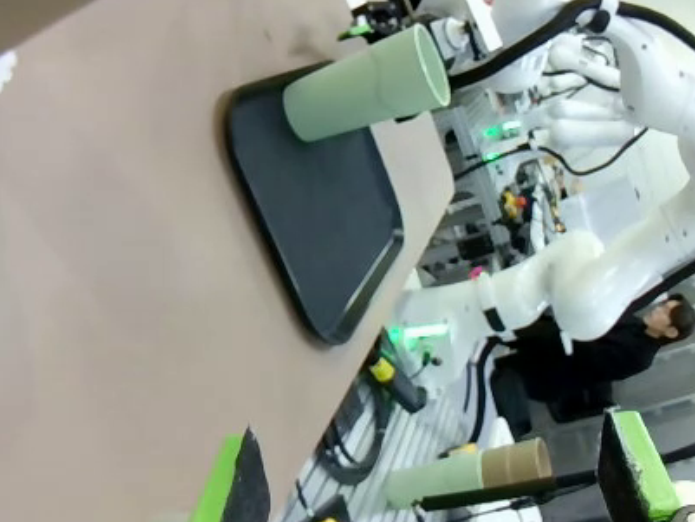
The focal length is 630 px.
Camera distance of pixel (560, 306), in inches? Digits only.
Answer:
39.6
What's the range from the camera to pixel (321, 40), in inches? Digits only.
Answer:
31.0
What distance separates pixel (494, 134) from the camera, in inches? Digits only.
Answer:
109.9
